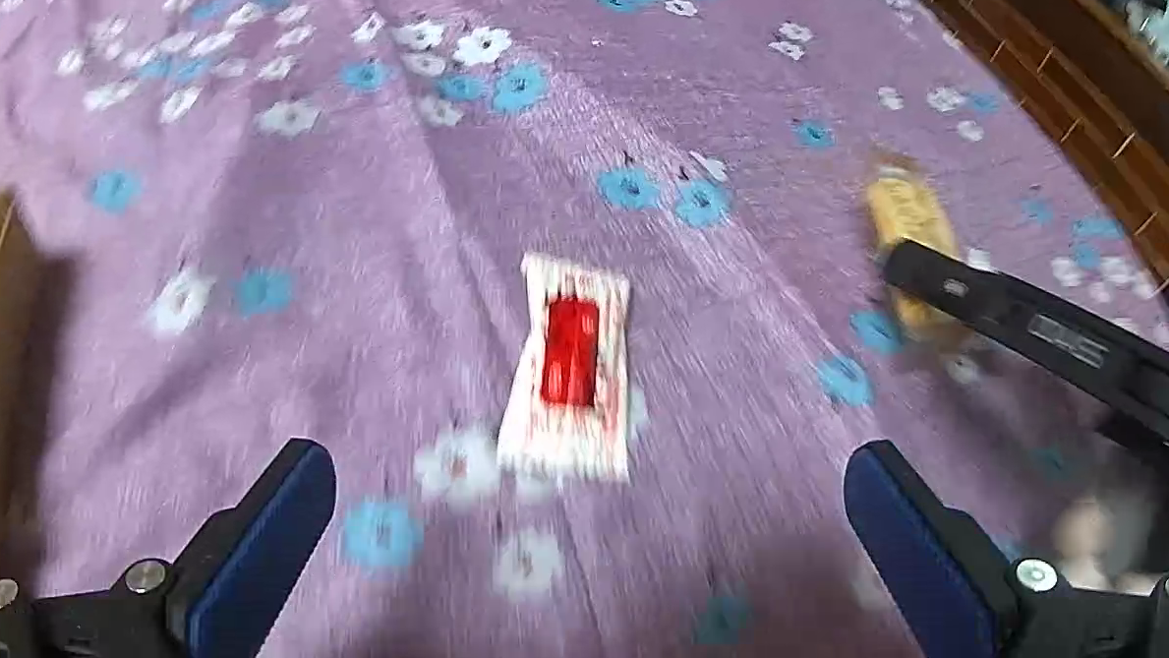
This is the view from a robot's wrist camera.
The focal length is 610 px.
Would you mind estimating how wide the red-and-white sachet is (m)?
0.035 metres or so.
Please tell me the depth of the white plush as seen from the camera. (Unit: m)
There isn't a white plush in this view.
